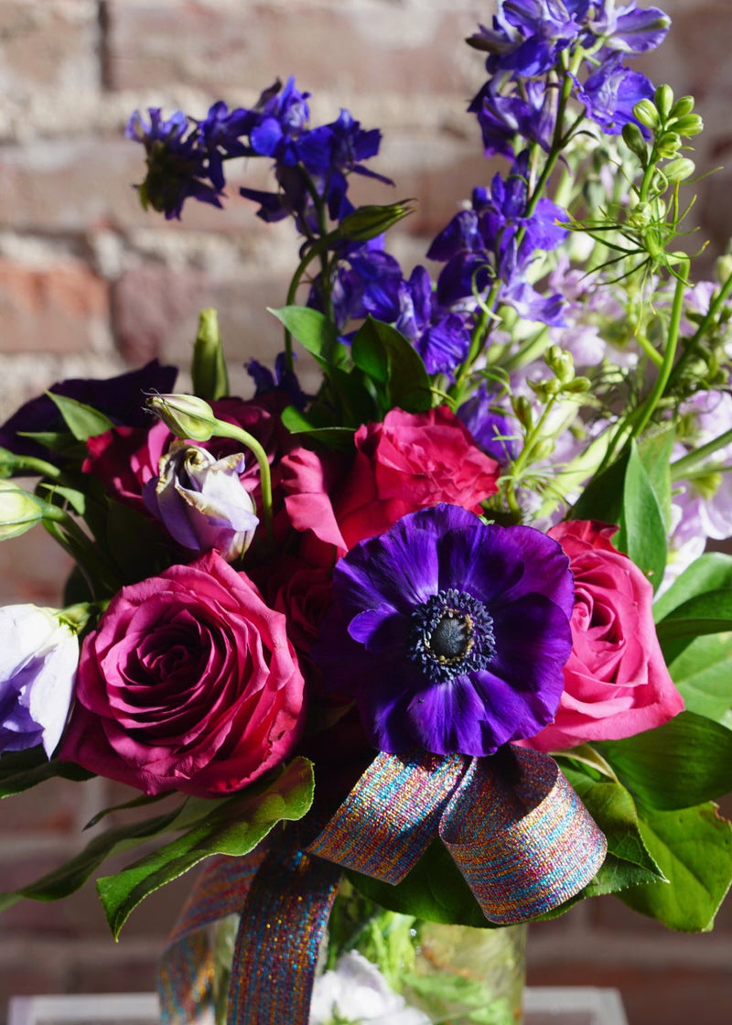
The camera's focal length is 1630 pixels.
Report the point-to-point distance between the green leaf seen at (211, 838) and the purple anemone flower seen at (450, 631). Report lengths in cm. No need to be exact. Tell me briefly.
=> That's roughly 9 centimeters.
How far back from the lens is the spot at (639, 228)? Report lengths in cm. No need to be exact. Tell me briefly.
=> 49 centimeters.
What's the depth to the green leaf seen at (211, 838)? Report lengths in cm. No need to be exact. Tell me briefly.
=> 48 centimeters or so.
